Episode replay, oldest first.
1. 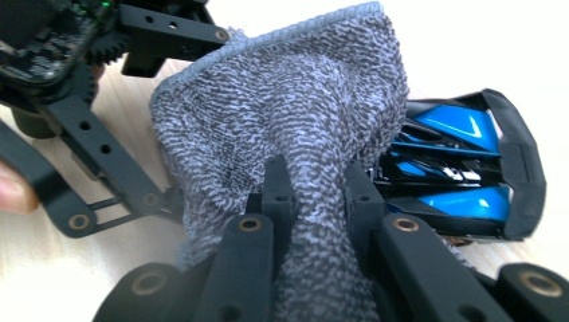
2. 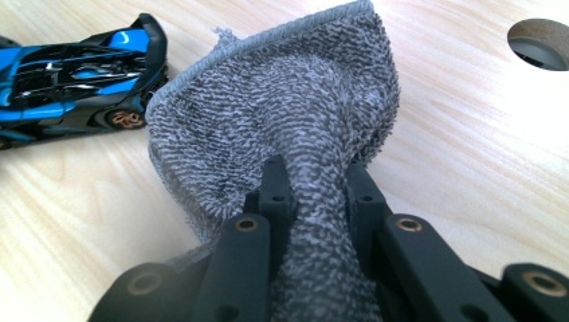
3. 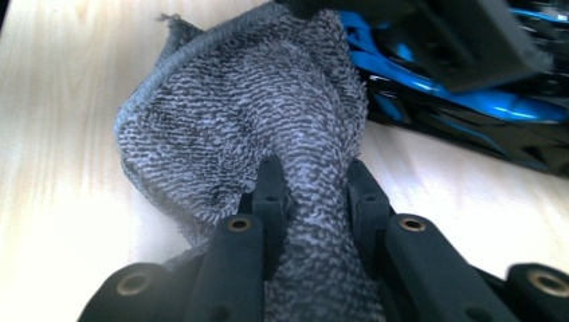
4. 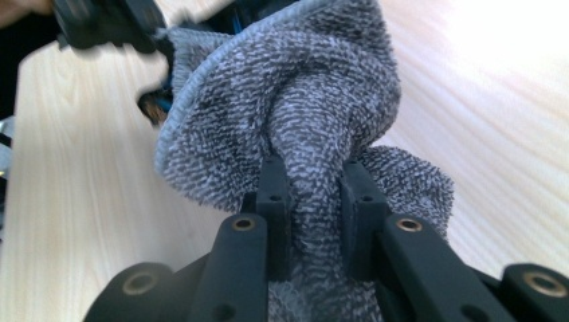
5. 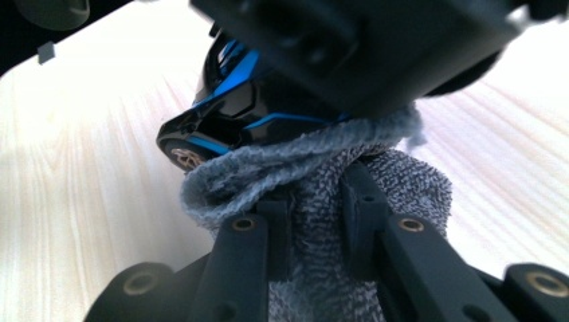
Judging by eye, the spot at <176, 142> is 4.1 inches from the camera.
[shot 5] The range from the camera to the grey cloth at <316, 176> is 3.2 inches.
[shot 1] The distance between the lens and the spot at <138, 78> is 7.9 inches.
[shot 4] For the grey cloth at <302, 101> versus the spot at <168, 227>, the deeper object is the spot at <168, 227>.
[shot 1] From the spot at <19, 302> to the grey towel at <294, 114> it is 6.4 inches.
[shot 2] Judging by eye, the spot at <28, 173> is 7.2 inches from the camera.
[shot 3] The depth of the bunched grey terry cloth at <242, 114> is 4.0 inches.
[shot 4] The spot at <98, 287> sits 8.0 inches from the camera.
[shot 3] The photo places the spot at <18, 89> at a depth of 7.6 inches.
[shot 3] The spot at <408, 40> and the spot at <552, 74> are 1.9 inches apart.
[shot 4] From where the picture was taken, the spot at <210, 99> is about 3.6 inches away.
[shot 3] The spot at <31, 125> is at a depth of 6.9 inches.
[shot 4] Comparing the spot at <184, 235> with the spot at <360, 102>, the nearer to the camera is the spot at <360, 102>.
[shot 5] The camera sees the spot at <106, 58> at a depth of 13.4 inches.
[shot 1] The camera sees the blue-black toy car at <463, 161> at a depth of 4.8 inches.
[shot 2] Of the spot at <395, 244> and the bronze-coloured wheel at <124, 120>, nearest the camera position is the spot at <395, 244>.
